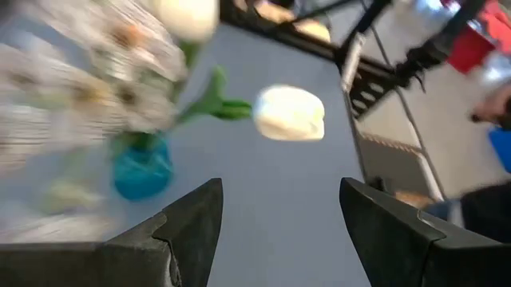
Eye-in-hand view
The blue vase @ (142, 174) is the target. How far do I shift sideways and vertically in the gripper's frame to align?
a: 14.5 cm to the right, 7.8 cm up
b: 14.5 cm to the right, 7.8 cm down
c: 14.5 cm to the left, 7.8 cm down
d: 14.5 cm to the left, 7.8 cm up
c
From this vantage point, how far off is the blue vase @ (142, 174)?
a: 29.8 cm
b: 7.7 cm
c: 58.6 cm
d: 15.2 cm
a
